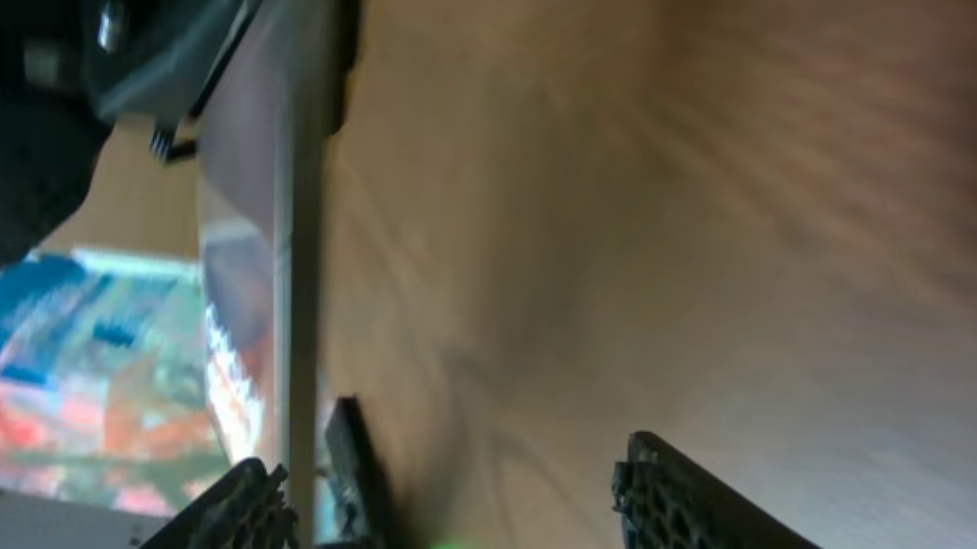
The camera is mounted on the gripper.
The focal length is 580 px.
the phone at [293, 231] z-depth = 3.9 inches.
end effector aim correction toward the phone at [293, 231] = Left: 0.9 inches / up: 1.5 inches.
